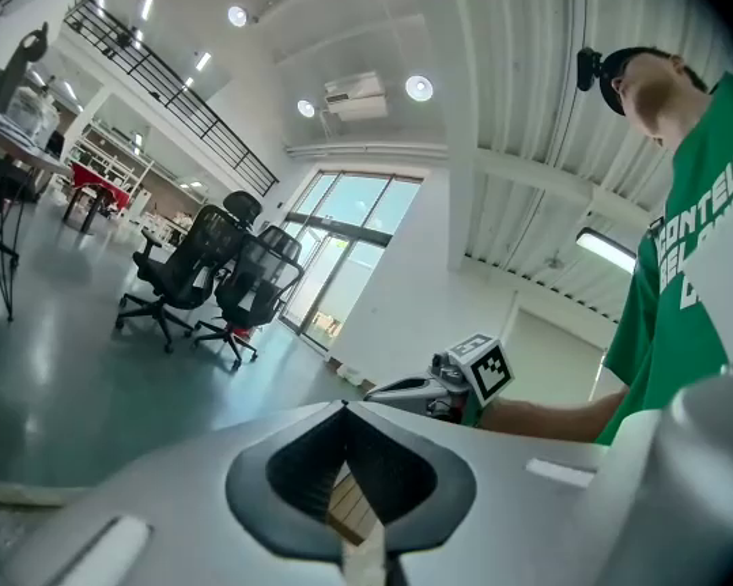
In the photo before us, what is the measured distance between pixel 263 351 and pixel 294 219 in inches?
173.25

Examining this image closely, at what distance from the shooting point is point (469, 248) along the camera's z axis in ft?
9.736

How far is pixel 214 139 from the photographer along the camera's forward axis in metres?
3.828

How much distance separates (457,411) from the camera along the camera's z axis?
230mm

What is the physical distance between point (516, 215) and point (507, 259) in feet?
2.827

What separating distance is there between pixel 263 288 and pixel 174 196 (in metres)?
6.914

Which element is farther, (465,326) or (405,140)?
(405,140)

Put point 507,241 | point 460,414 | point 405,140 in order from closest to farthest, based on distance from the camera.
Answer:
point 460,414
point 507,241
point 405,140

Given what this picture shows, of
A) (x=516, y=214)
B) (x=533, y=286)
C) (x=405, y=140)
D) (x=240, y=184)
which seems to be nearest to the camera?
(x=516, y=214)

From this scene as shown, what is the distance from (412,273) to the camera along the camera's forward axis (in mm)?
3451

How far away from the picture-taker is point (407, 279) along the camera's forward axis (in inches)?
135.74

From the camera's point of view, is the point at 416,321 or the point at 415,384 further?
the point at 416,321

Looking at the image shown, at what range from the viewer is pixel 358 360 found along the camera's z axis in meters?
3.216

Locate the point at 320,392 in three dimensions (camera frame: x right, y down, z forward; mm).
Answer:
(-469, 1034, 1962)

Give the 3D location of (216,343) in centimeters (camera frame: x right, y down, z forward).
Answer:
(-135.5, 44.9, 156.0)

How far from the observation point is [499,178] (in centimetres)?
163.9

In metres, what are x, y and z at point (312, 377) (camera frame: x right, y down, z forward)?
(-0.635, 1.001, 2.263)

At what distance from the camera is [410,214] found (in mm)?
3881

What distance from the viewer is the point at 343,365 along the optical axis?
10.447 ft

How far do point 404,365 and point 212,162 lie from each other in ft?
20.678

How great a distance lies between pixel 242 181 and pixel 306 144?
2.341m

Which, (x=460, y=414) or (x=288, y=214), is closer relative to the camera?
(x=460, y=414)

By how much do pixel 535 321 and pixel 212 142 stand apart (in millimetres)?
7875
